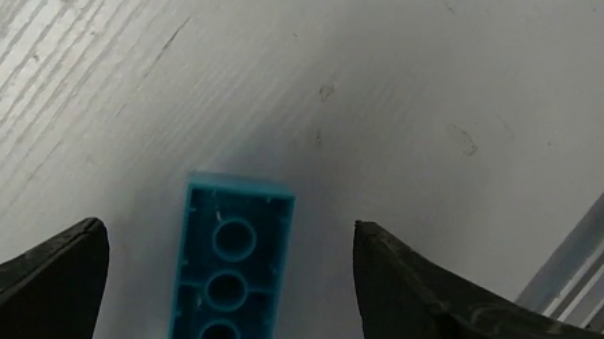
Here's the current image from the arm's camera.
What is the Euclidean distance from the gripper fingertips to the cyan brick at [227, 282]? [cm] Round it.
My estimate: 2 centimeters.

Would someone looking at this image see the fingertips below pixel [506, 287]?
No.

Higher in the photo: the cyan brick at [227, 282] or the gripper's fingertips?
In the photo, the gripper's fingertips appear higher than the cyan brick at [227, 282].

